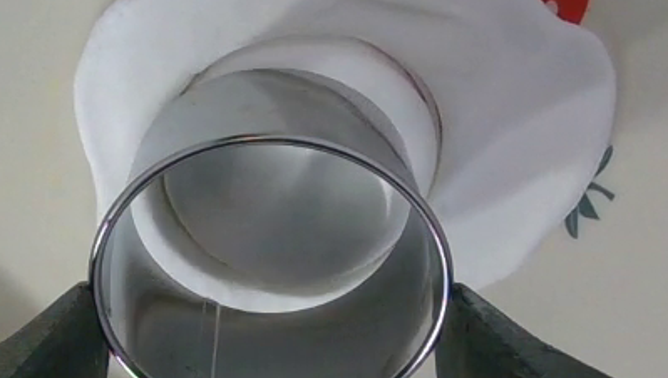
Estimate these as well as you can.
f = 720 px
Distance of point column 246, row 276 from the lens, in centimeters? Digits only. 17.8
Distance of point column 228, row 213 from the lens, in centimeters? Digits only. 17.3
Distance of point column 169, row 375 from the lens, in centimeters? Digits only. 14.7
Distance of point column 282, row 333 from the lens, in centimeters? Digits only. 17.1
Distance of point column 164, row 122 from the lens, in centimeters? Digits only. 15.4
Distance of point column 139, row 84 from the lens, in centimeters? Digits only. 15.9
